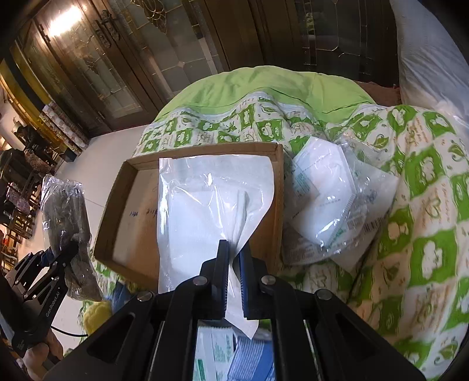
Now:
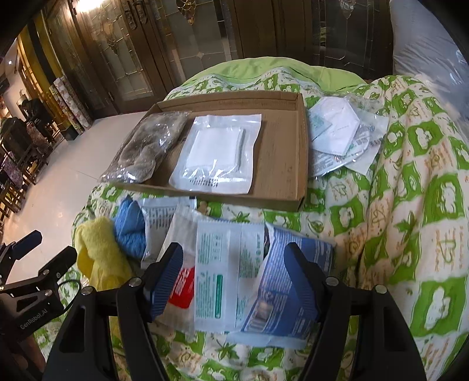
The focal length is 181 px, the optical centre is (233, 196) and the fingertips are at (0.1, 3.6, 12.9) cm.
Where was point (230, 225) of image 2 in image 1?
[203, 329]
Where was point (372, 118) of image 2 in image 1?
[375, 177]
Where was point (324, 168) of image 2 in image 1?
[303, 258]
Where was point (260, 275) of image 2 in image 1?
[228, 365]
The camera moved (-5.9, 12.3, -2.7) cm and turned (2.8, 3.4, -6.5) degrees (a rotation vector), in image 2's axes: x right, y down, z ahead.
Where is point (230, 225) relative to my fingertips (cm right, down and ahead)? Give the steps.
In image 1: (203, 329)
Lens distortion: too large to triangulate
Depth ≈ 17.7 cm
Right of the camera = (x − centre x) × depth / focal length = (230 − 233) × 17.7 / 181 = -0.3 cm
Down from the camera = (y − centre y) × depth / focal length = (225 − 196) × 17.7 / 181 = 2.8 cm
From the fingertips = (right, down, depth) − fingertips = (-0.3, 2.8, 17.7) − (0.1, 3.6, 12.9) = (-0.4, -0.8, 4.8) cm
If I closed now, would that point be between the fingertips? no
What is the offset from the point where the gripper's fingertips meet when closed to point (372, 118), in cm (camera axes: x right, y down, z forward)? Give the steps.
In image 1: (375, 177)
Lens distortion: too large to triangulate
Depth ≈ 19.3 cm
Right of the camera ≈ 21.0 cm
Down from the camera ≈ -11.9 cm
From the fingertips = (right, down, depth) − fingertips = (21.0, -11.9, 19.3) − (0.1, 3.6, 12.9) = (20.9, -15.5, 6.4) cm
If I closed now, would that point be between the fingertips? no
